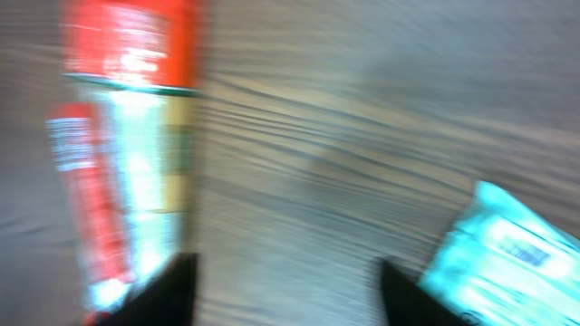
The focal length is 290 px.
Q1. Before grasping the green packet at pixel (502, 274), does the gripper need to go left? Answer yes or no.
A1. No

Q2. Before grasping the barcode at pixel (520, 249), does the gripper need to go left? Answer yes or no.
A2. No

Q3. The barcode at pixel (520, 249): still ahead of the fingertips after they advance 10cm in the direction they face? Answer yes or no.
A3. No

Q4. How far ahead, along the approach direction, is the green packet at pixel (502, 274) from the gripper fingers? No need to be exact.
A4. 0.04m

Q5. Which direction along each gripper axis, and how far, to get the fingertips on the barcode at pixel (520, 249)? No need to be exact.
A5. Right 0.12m, down 0.03m, forward 0.04m

